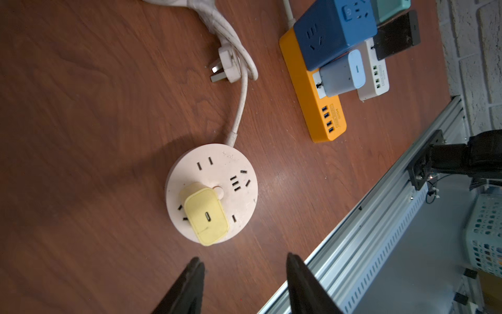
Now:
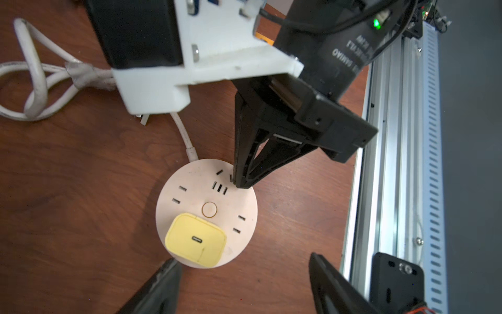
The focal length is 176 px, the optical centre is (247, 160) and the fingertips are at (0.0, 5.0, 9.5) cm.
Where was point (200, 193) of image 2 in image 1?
[219, 175]
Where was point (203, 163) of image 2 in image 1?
[237, 154]
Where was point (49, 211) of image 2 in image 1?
[86, 80]
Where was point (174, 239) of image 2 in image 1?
[191, 205]
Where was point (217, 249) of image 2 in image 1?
[216, 235]
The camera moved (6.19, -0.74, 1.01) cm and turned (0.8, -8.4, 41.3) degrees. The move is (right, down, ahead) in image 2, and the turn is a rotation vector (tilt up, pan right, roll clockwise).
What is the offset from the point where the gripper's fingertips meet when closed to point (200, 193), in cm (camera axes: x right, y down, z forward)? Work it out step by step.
In image 1: (219, 175)
Lens distortion: small
Corrected for the turn = (219, 175) rotated by (-0.8, 8.4, -41.3) degrees = (260, 183)
Parallax in x = 260 - 200 = 60 px
Pixels from centre = 260 - 247 = 13 px
Depth = (focal length * move right - pixels from centre * move ahead) / parallax = (176 * 6.19 - 13 * 1.01) / 60 = (1089.44 - 13.13) / 60 = 1076.31 / 60 = 17.9 cm
Right of the camera: about -4.8 cm
Down from the camera: about 3.2 cm
From the fingertips = (right, down, depth) - fingertips = (-4.8, 3.2, 17.9) - (0.0, 5.0, 9.5) = (-4.8, -1.8, 8.4) cm
Between the fingers? no
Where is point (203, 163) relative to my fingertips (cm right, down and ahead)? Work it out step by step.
In image 1: (237, 154)
Lens distortion: small
Corrected for the turn = (237, 154) rotated by (-0.8, 8.4, -41.3) degrees = (260, 155)
Parallax in x = 260 - 203 = 57 px
Pixels from centre = 260 - 247 = 13 px
Depth = (focal length * move right - pixels from centre * move ahead) / parallax = (176 * 6.19 - 13 * 1.01) / 57 = (1089.44 - 13.13) / 57 = 1076.31 / 57 = 18.9 cm
Right of the camera = (x - centre x) * depth / focal length = (203 - 247) * 18.9 / 176 = -4.7 cm
Down from the camera = (y - centre y) * depth / focal length = (163 - 160) * 18.9 / 176 = 0.3 cm
From the fingertips = (right, down, depth) - fingertips = (-4.7, 0.3, 18.9) - (0.0, 5.0, 9.5) = (-4.7, -4.7, 9.4) cm
Between the fingers? no
